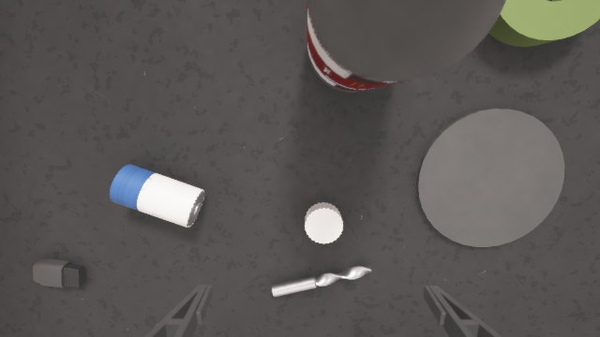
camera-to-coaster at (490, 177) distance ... 7.8 in
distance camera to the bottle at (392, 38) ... 2.9 in
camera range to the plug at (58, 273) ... 8.4 in
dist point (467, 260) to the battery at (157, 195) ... 8.4 in
